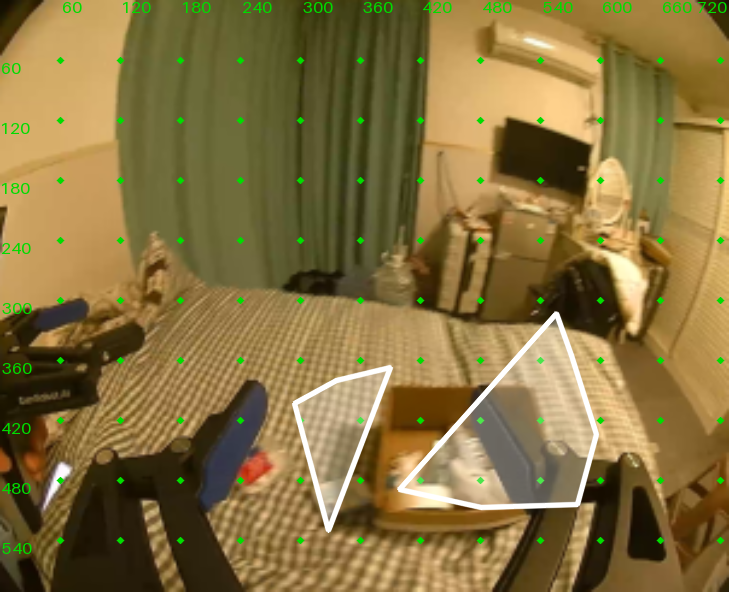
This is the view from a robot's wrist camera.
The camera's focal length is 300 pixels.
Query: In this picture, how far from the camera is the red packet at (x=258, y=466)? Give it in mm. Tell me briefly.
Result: Somewhere near 336 mm.
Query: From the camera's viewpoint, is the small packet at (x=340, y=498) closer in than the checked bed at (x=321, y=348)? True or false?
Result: true
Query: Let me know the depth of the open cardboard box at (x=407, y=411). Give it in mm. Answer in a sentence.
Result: That's 422 mm.
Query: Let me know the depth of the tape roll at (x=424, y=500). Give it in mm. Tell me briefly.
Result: Roughly 277 mm from the viewpoint.
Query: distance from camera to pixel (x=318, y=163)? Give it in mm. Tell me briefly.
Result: Close to 2133 mm.
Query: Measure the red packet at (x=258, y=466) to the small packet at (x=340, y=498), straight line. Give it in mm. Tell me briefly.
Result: Approximately 118 mm.
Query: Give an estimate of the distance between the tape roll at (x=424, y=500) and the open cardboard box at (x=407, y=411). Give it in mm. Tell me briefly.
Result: 157 mm or so.
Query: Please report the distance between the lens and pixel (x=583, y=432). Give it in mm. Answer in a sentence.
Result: The camera is 397 mm from pixel (x=583, y=432).
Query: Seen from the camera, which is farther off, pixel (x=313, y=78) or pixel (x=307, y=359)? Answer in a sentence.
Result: That's pixel (x=313, y=78).
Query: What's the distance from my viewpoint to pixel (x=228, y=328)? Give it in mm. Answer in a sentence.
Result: I'd estimate 653 mm.
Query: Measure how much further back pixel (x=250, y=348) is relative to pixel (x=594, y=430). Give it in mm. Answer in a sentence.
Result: It's 208 mm farther away.
